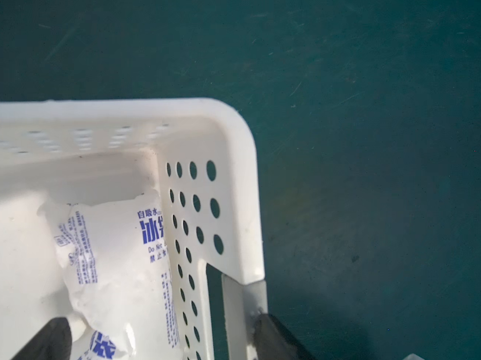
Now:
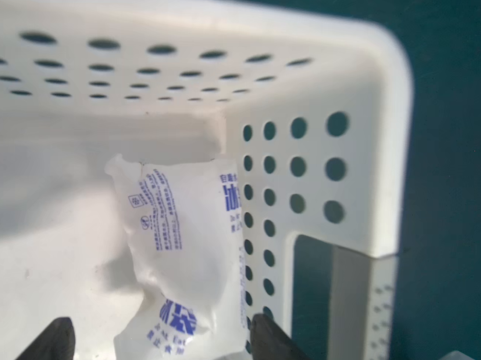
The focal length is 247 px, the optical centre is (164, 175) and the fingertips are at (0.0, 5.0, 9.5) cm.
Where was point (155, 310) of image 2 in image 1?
[88, 337]
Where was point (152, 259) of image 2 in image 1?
[76, 292]
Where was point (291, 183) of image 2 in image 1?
[194, 216]
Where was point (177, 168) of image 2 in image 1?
[99, 208]
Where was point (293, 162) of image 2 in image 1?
[194, 199]
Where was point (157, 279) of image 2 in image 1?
[82, 310]
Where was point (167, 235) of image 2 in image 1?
[85, 271]
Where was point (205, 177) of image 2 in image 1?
[122, 215]
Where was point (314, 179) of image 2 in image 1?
[205, 215]
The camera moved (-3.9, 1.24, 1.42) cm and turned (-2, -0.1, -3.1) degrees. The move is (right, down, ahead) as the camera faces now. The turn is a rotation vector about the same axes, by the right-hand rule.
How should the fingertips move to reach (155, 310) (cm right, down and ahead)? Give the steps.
Match in image 1: (88, 337)
Lens distortion: small
Corrected for the turn = (88, 337) rotated by (2, 0.1, 3.1) degrees = (82, 321)
Parallax in x = 82 - 155 = -73 px
Pixels from centre = 82 - 164 = -82 px
Depth = (focal length × move right - pixels from centre × move ahead) / parallax = (247 × (-3.9) - (-82) × 1.42) / (-73) = (-963.3 - (-116.44)) / (-73) = -846.86 / (-73) = 11.6 cm
Right of the camera ≈ -0.4 cm
Down from the camera ≈ 5.9 cm
Offset = (right, down, depth) - fingertips = (-0.4, 5.9, 11.6) - (0.0, 5.0, 9.5) = (-0.4, 0.9, 2.1) cm
Is that point where the fingertips would close? maybe
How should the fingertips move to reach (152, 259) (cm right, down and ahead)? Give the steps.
Match in image 1: (76, 292)
Lens distortion: small
Corrected for the turn = (76, 292) rotated by (2, 0.1, 3.1) degrees = (72, 277)
Parallax in x = 72 - 152 = -80 px
Pixels from centre = 72 - 164 = -92 px
Depth = (focal length × move right - pixels from centre × move ahead) / parallax = (247 × (-3.9) - (-92) × 1.42) / (-80) = (-963.3 - (-130.64)) / (-80) = -832.66 / (-80) = 10.4 cm
Right of the camera ≈ -0.5 cm
Down from the camera ≈ 3.3 cm
Offset = (right, down, depth) - fingertips = (-0.5, 3.3, 10.4) - (0.0, 5.0, 9.5) = (-0.5, -1.7, 0.9) cm
Is that point where the fingertips would close? no
